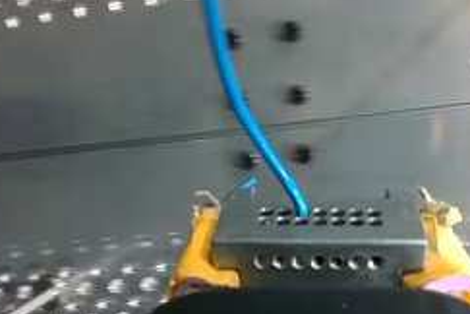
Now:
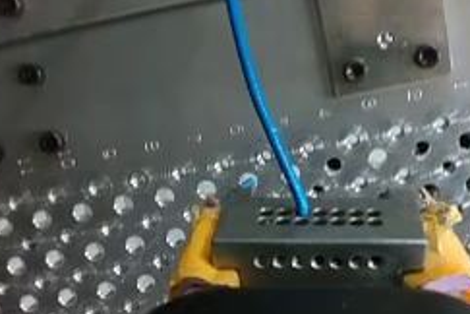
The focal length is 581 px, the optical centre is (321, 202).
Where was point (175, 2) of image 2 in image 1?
[438, 106]
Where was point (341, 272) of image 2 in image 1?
moved
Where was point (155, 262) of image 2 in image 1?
out of view
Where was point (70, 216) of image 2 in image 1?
hidden
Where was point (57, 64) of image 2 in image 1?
[324, 149]
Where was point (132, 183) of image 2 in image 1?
hidden
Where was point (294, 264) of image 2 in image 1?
moved
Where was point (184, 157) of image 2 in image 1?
hidden
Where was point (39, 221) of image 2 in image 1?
hidden
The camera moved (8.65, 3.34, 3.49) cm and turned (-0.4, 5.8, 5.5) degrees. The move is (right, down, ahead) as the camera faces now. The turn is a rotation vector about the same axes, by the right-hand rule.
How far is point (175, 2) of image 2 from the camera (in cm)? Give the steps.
Same point in image 1: (438, 106)
Lens distortion: small
Corrected for the turn = (438, 106) rotated by (0.4, -5.8, -5.5) degrees = (368, 95)
Shift in x = 368 - 175 = 193 px
Pixels from centre = 368 - 321 = 47 px
Depth = (focal length · move right - pixels from centre · move ahead) / shift = (581 · 8.65 - 47 · 3.49) / 193 = (5025.65 - 164.03) / 193 = 4861.62 / 193 = 25.2 cm
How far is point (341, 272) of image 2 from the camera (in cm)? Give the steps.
Same point in image 1: it moved, so can't triangulate
Depth by eye ≈ 12.0 cm
